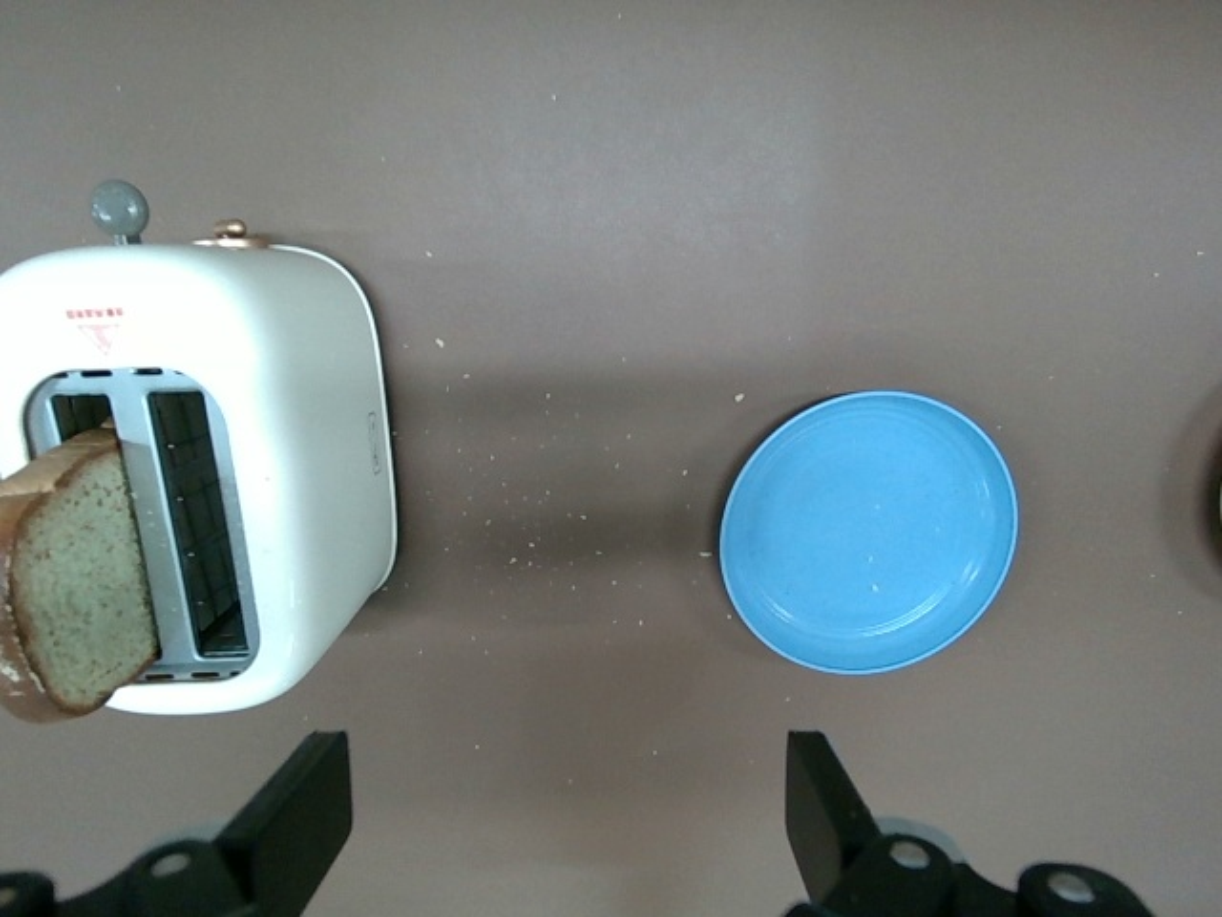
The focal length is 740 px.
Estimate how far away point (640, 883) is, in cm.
58.4
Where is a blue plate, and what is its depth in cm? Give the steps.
Pixel: (871, 533)
Endpoints: (718, 533), (1018, 533)
Size in the image = 1018 − 718 = 300 px
Physical size ≈ 20.1 cm
Distance = focal length × physical size / size in the image = 740 × 20.1 / 300 = 49.6 cm
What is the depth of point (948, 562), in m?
0.510
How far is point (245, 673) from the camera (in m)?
0.351
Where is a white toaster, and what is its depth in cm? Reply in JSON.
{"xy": [287, 478], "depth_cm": 33.4}
